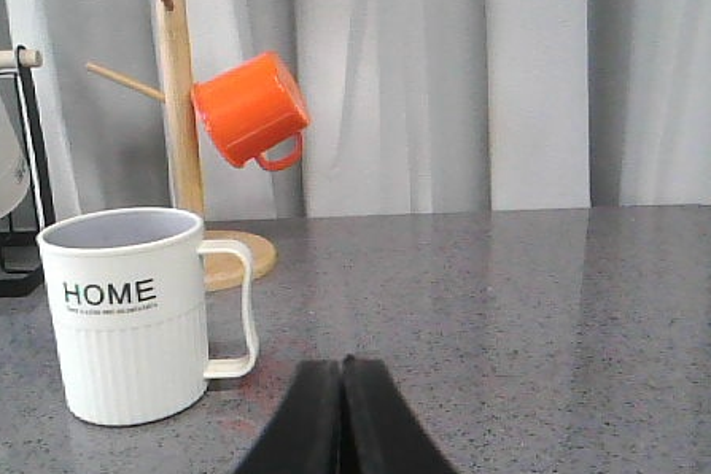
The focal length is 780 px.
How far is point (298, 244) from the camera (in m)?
0.69
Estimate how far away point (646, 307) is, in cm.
52.6
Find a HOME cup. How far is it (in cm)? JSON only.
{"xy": [124, 269], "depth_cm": 37.7}
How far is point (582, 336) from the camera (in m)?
0.49
